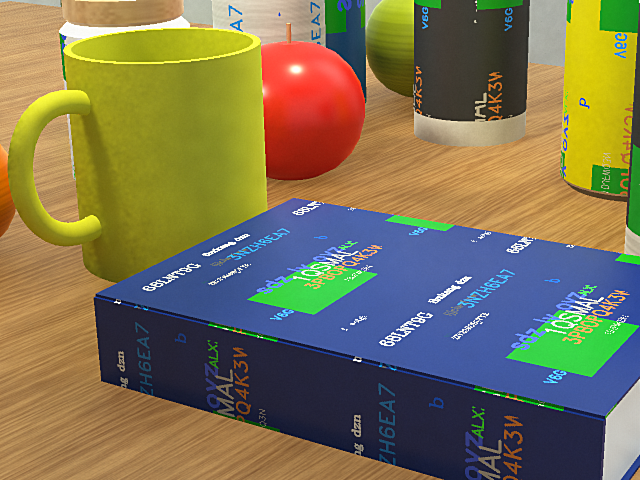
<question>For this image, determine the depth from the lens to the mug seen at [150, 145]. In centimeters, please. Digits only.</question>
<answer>49.8</answer>
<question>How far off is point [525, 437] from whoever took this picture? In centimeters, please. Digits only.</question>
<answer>34.6</answer>
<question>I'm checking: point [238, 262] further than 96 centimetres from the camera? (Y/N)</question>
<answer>N.</answer>
